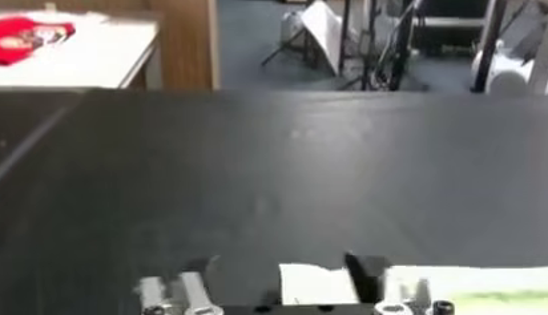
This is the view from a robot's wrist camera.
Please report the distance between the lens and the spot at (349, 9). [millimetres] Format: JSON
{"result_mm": 3182}
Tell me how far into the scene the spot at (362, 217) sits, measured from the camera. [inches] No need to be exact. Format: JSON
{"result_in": 14}
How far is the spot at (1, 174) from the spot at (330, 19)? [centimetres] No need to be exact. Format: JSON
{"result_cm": 326}
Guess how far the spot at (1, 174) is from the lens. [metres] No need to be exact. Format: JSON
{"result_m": 0.39}
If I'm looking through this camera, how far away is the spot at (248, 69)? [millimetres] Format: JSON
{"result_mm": 3305}
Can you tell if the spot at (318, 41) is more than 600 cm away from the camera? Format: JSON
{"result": false}
